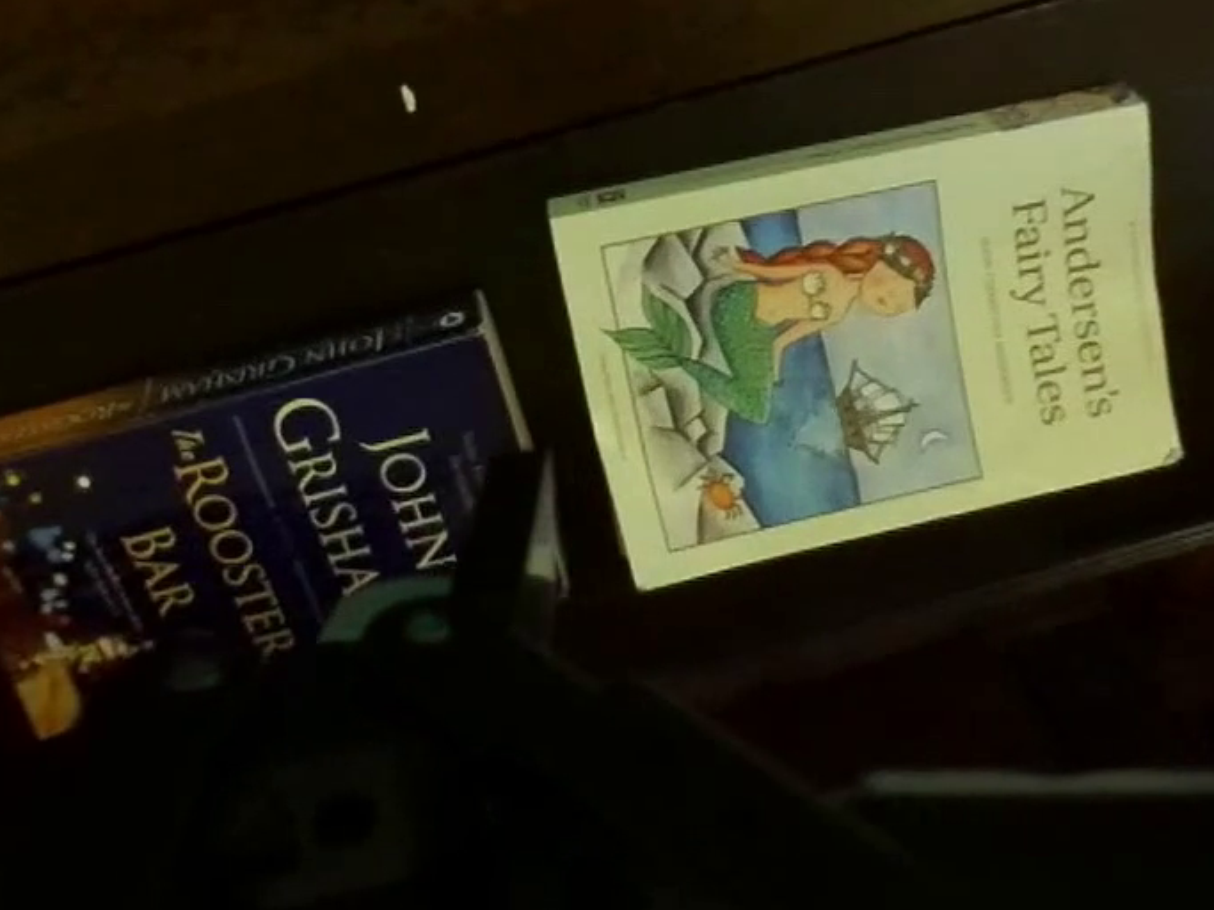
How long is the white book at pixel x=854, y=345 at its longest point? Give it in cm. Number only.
20.2

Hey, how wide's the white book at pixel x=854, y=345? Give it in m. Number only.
0.134

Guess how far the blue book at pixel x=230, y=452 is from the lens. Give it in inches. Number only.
16.0

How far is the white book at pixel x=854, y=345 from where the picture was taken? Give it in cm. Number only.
43.4

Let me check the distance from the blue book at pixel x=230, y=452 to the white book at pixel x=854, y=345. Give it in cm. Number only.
20.3

